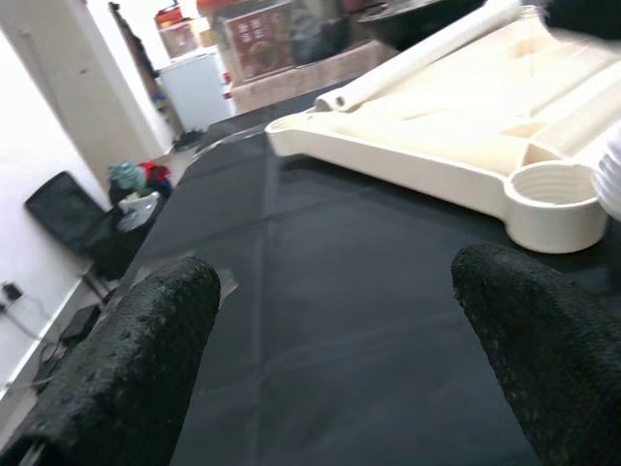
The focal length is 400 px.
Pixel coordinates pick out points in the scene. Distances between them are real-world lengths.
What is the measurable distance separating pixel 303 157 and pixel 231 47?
2.868 ft

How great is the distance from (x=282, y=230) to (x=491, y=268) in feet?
0.924

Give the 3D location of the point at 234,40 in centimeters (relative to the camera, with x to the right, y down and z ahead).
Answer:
(-24.1, -57.3, 119.6)

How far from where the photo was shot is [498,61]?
49.7 centimetres

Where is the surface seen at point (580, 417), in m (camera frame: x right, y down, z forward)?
(0.041, 0.029, 0.061)

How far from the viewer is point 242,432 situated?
19.3 cm

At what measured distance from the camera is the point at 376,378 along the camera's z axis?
20.0cm

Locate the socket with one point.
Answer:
(556, 204)

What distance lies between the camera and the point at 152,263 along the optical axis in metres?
0.376

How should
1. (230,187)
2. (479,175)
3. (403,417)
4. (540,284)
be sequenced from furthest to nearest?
(230,187)
(479,175)
(403,417)
(540,284)

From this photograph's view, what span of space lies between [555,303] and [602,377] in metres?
0.014

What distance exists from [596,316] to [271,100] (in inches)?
49.98

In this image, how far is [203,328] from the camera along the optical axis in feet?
0.286

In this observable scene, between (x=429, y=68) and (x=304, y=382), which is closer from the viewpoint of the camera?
(x=304, y=382)

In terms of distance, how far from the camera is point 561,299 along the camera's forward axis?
0.068 m

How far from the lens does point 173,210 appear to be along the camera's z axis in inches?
19.01

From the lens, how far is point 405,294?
246mm

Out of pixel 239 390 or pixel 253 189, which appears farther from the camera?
pixel 253 189

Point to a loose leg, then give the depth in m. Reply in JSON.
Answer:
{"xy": [427, 54], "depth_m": 0.495}
